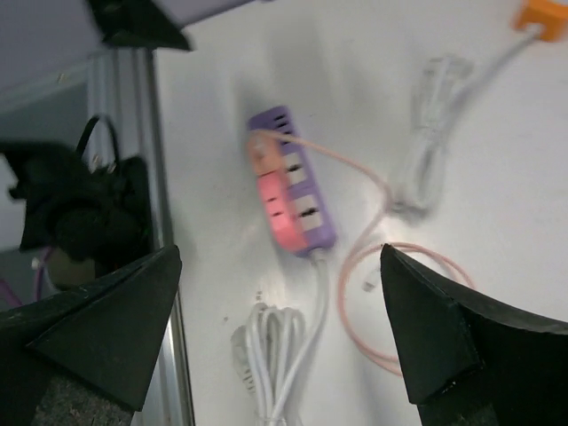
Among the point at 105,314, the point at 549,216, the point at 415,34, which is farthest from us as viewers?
the point at 415,34

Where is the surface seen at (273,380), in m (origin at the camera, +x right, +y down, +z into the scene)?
(-0.015, 0.149, 0.307)

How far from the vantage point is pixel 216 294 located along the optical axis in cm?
36.1

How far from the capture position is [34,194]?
0.831 ft

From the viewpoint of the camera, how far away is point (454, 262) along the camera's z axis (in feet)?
1.049

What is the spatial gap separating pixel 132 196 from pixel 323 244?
0.234 m

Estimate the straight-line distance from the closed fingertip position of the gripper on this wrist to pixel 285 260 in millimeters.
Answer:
209

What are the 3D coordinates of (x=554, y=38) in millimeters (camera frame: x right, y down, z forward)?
(275, -181, 361)

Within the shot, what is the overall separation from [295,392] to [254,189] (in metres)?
0.207

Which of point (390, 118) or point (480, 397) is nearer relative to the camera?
point (480, 397)

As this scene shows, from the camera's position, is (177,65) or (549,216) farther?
(177,65)

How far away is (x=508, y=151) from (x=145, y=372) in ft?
1.189

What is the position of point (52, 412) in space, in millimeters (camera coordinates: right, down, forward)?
(-52, 43, 75)

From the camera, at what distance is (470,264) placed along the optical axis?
1.037 feet

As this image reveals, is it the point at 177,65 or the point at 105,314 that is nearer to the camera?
the point at 105,314

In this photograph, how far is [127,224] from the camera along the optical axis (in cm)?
36.0

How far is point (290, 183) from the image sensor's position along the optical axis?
0.341 meters

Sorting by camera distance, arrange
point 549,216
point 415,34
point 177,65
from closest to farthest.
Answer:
point 549,216 → point 415,34 → point 177,65

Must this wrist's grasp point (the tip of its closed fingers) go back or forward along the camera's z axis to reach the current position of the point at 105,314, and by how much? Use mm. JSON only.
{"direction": "back", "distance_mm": 58}

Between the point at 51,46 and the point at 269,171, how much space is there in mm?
415

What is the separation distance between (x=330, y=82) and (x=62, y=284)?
38.6cm

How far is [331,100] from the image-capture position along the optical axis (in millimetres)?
401

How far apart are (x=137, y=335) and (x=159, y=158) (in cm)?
35.9

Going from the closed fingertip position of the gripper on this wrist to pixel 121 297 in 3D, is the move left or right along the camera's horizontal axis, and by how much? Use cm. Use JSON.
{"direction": "left", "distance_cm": 4.4}

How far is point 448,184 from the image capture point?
13.51 inches

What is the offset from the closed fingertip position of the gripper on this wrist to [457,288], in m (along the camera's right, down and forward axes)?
(0.051, 0.003, -0.054)

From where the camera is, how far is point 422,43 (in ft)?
1.307
